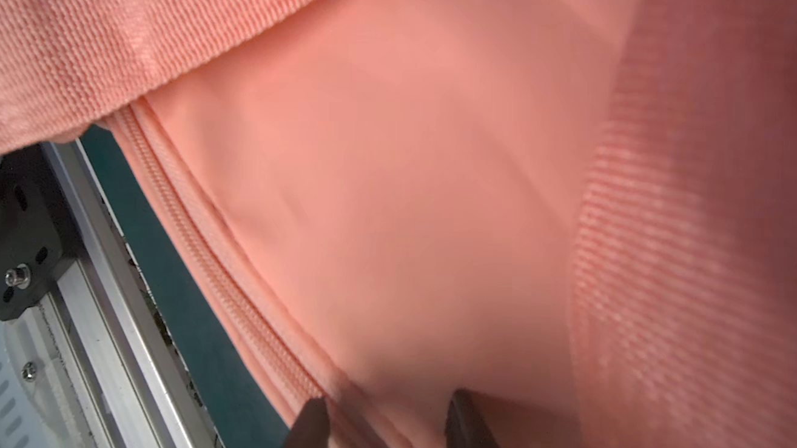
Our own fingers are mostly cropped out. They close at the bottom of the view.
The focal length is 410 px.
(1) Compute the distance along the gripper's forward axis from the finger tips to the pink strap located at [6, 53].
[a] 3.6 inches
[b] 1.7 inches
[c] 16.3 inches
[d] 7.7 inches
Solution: b
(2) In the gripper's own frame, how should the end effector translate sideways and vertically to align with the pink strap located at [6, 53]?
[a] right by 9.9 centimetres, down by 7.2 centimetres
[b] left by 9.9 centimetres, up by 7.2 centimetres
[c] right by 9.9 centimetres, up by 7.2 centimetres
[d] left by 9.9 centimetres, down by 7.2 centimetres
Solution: b
